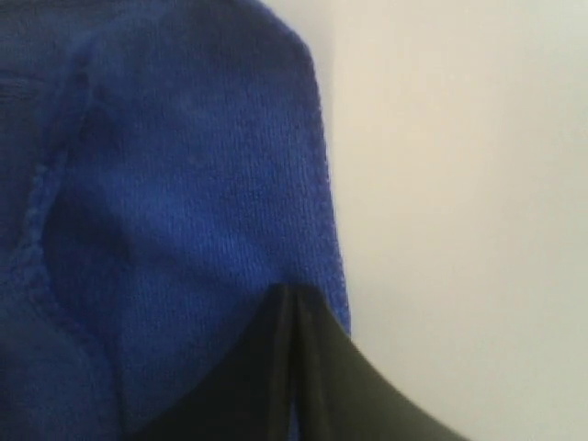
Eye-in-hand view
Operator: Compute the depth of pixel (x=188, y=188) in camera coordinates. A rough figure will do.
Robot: 12 cm
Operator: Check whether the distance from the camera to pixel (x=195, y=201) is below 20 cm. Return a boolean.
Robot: True
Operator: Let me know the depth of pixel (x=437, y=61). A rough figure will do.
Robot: 12 cm
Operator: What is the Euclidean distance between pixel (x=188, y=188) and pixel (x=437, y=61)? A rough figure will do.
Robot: 7 cm
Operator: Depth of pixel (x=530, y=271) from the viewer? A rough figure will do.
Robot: 12 cm
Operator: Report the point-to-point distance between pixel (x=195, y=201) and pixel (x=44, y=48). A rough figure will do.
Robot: 5 cm
